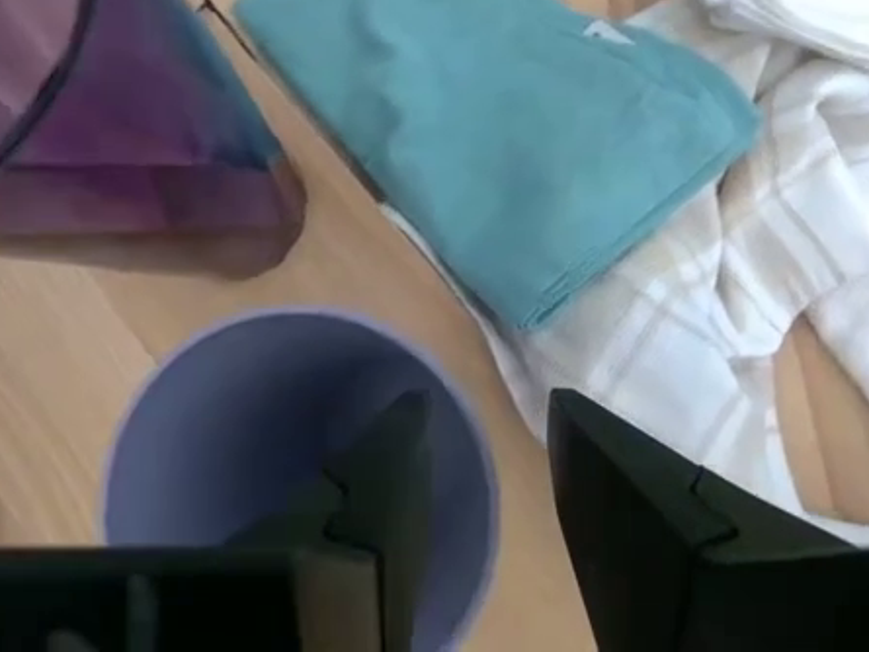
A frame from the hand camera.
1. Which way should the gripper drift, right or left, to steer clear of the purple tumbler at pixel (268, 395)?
Right.
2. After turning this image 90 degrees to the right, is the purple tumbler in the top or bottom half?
Top.
